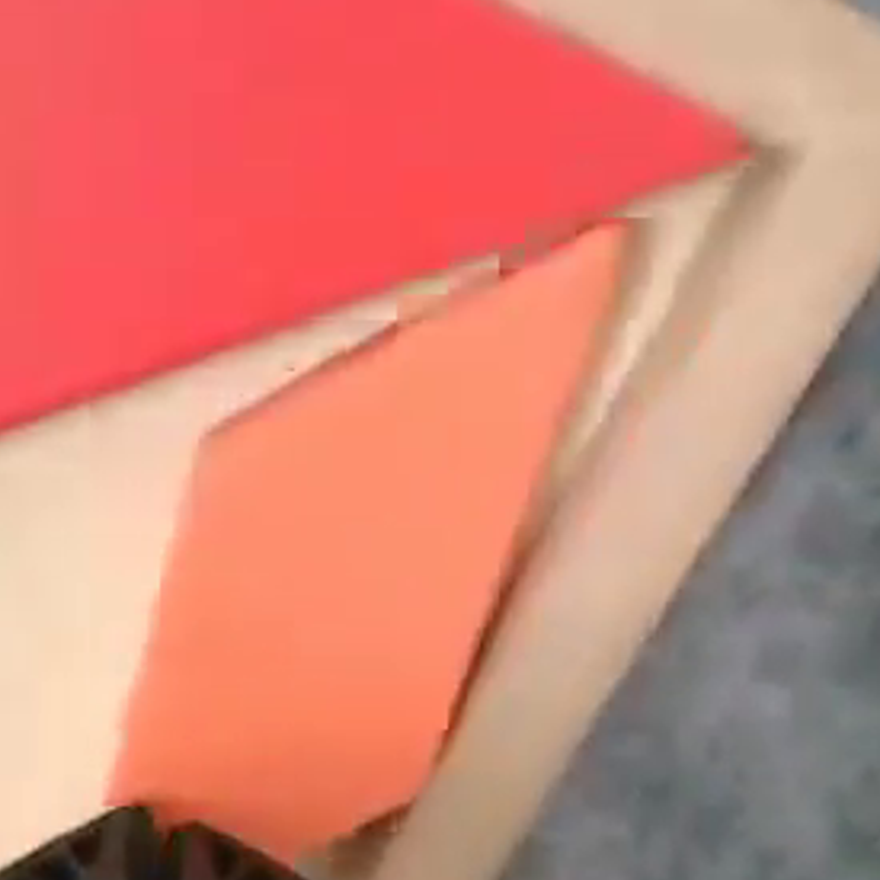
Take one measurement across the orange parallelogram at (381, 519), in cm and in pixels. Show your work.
Physical span ≈ 2.8 cm
Edges: (201, 452), (512, 568)
Span in the image = √((512 - 201)² + (568 - 452)²) = 332 px
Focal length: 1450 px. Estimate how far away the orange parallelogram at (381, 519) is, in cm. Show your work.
Distance from the camera = focal length · physical span / span in the image = 1450 · 2.8 / 332 = 12.2 cm
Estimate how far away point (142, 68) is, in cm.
10.6
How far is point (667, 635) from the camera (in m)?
0.129
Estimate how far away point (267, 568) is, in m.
0.123
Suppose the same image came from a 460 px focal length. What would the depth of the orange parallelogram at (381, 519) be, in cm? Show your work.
Distance from the camera = focal length · physical span / span in the image = 460 · 2.8 / 332 = 3.9 cm
